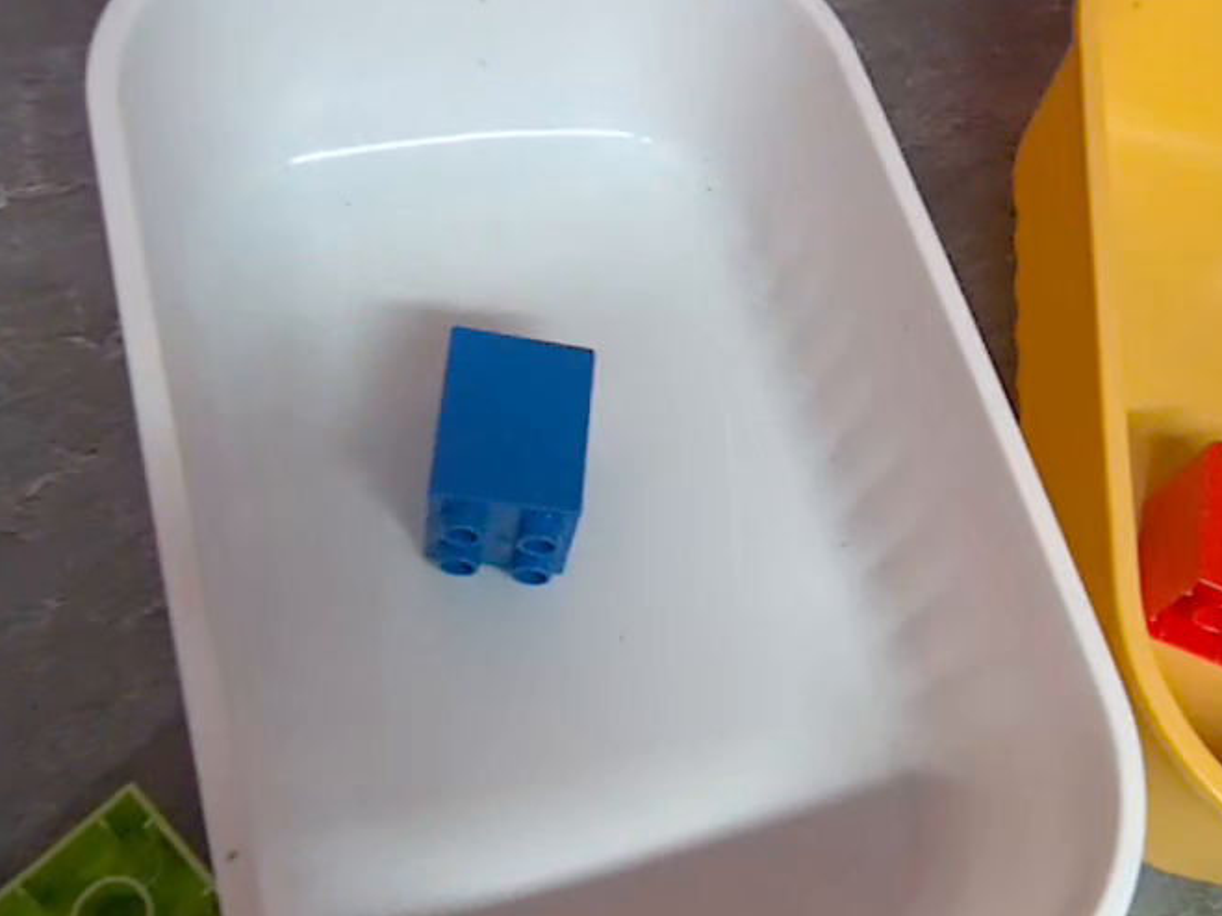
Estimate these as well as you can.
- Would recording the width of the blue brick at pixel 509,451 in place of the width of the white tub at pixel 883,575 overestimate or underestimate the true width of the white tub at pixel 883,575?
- Underestimate
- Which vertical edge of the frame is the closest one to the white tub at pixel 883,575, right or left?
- Right
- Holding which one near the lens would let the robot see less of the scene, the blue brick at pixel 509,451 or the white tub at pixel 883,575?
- The white tub
